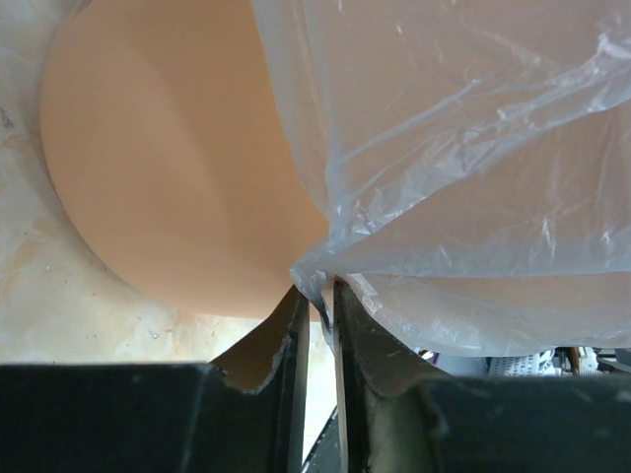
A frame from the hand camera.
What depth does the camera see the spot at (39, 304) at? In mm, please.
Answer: ~202 mm
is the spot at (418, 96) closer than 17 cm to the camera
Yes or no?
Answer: yes
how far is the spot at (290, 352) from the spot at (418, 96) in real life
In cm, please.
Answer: ~8.4 cm
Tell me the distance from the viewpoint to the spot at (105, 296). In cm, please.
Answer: ~23.0 cm
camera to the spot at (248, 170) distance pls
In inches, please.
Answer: ~6.4 in
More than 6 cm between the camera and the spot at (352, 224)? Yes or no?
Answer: yes
